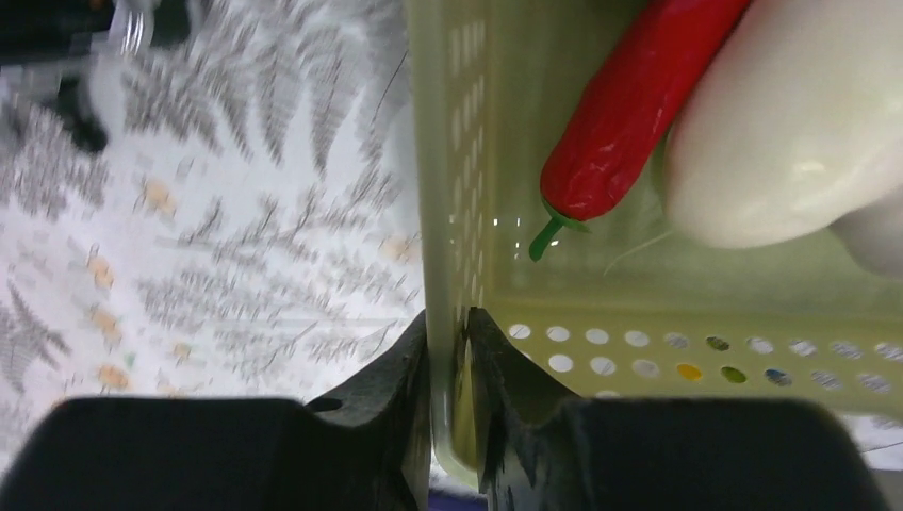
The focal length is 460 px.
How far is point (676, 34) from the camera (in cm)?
13.4
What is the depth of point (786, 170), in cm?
13.3
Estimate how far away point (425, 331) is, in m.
0.117
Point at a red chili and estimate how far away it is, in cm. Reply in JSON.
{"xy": [628, 106], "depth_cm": 14.5}
